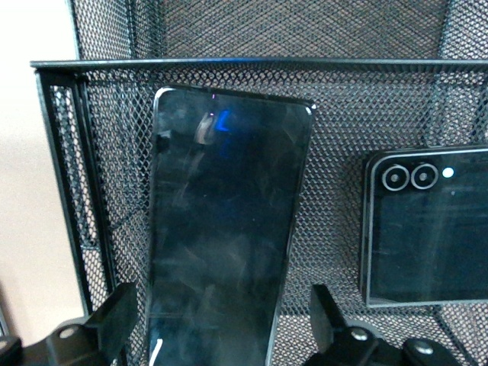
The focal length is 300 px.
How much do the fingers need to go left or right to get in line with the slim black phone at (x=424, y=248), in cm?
Right: 10.0 centimeters.
